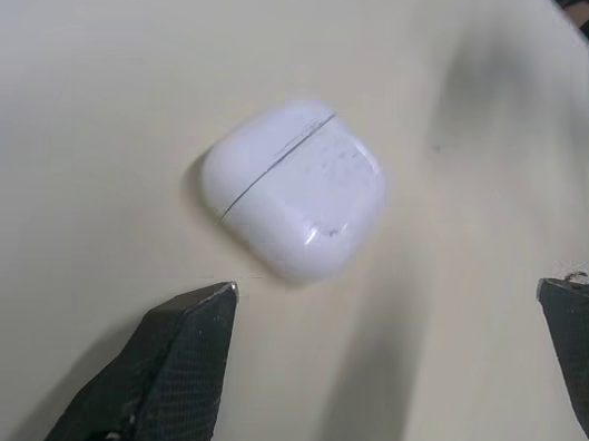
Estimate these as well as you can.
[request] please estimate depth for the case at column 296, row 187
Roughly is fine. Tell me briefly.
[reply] The case at column 296, row 187 has a depth from the camera of 0.10 m.
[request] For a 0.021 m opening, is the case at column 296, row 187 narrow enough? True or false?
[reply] False.
